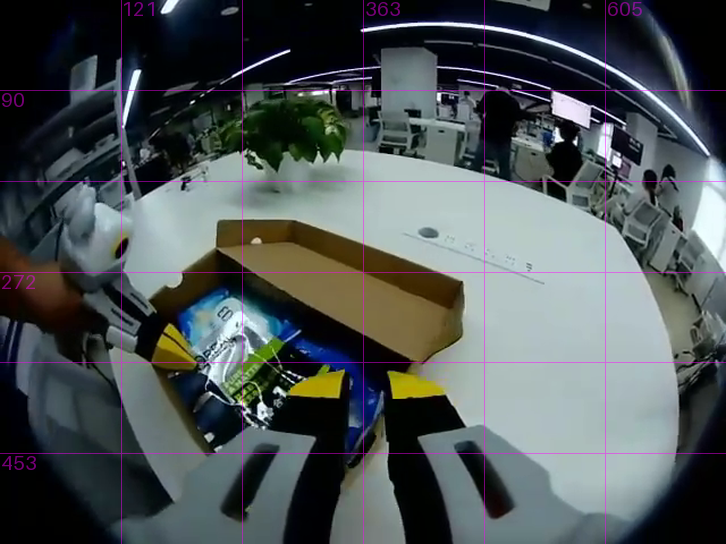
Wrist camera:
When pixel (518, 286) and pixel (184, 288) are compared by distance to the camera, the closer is pixel (184, 288).
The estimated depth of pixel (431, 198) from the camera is 60 centimeters.
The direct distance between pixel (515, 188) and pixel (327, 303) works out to 83 centimeters.
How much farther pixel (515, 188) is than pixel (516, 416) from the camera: 53 centimeters.
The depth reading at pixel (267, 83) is 484 centimeters.
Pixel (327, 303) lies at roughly 23 centimeters from the camera.
